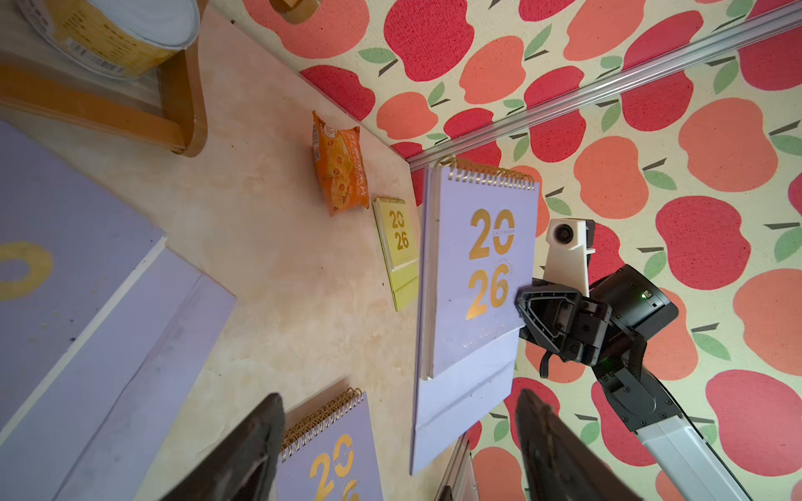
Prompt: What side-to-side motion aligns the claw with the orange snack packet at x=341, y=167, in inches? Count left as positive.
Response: +3.1

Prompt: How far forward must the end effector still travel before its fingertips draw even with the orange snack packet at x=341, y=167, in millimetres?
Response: 343

